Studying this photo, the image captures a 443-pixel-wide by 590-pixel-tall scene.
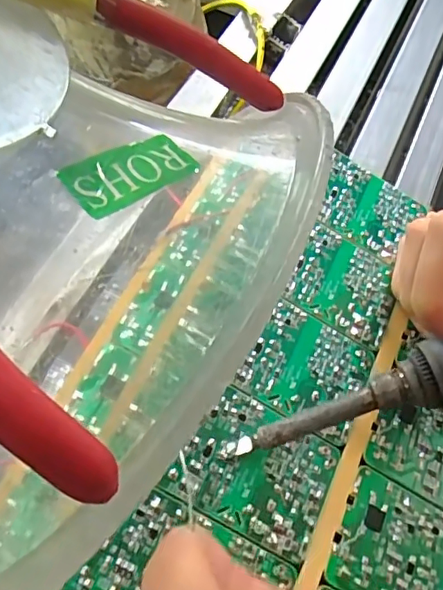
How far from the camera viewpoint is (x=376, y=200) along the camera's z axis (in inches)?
9.76

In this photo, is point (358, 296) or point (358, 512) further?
point (358, 296)

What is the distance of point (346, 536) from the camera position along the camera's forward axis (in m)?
0.201

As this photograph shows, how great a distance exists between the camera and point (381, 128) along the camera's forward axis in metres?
0.340

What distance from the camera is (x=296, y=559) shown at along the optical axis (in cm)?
19.4

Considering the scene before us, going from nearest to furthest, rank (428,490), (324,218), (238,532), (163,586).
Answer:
(163,586), (238,532), (428,490), (324,218)

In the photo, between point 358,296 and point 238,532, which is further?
point 358,296

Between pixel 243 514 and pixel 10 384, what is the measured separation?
0.417ft

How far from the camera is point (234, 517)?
194mm

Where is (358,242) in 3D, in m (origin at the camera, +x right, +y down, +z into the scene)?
(0.061, -0.024, 0.239)

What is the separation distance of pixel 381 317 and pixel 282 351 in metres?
0.048

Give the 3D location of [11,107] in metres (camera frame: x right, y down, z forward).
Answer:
(-0.045, -0.040, 0.116)

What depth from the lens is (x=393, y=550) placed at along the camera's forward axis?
0.204m

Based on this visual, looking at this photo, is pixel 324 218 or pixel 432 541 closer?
pixel 432 541

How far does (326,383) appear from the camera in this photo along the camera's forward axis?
8.48 inches

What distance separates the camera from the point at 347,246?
0.775 ft

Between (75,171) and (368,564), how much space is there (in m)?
0.166

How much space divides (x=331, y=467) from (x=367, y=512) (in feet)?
0.065

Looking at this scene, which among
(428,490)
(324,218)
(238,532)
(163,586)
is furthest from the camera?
(324,218)

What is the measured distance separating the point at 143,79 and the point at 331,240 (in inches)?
6.70

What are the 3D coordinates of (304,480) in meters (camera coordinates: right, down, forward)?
(0.030, 0.065, 0.203)

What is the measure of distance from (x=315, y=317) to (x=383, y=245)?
0.166 feet

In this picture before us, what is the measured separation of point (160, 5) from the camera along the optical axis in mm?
293
